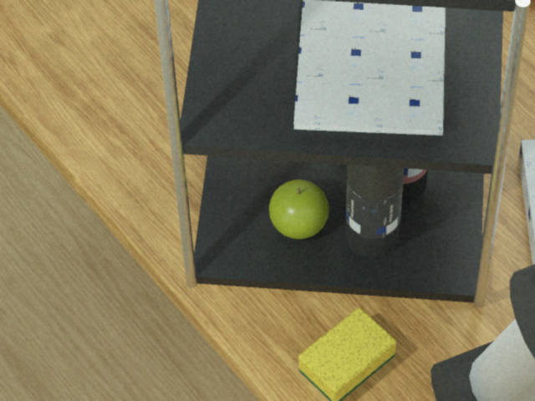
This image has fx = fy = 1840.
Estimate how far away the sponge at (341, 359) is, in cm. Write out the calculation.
Physical size ≈ 9.5 cm
Edge pixels: (312, 384), (380, 327)
Apparent size = √((380 − 312)² + (384 − 327)²) = 89 px
Distance from the camera = focal length × physical size / apparent size = 1840 × 9.5 / 89 = 196.4 cm
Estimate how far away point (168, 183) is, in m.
2.13
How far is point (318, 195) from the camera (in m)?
2.03
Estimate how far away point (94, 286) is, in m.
2.80
